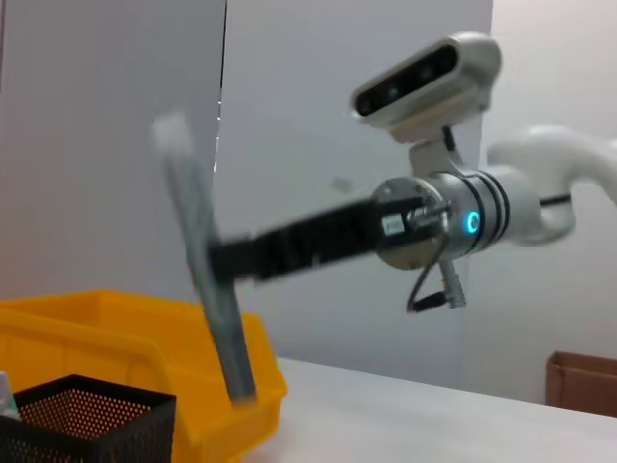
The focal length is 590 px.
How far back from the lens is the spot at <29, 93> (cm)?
By my estimate, the spot at <29, 93> is 55.1 cm from the camera.
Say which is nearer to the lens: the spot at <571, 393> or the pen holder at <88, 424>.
Weighing the spot at <571, 393> against the pen holder at <88, 424> for camera distance, the nearer is the pen holder at <88, 424>.
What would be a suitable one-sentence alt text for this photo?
A robot arm with a camera mounted on it reaches over a table with containers on it.
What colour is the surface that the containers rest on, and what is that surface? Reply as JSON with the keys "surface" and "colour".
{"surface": "table", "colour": "white"}
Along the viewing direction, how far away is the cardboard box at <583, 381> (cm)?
The estimated depth of the cardboard box at <583, 381> from the camera is 227.5 cm.
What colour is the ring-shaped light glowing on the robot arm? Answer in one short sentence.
The glowing light is blue.
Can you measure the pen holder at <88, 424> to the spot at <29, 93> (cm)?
The distance from the pen holder at <88, 424> to the spot at <29, 93> is 34.7 cm.
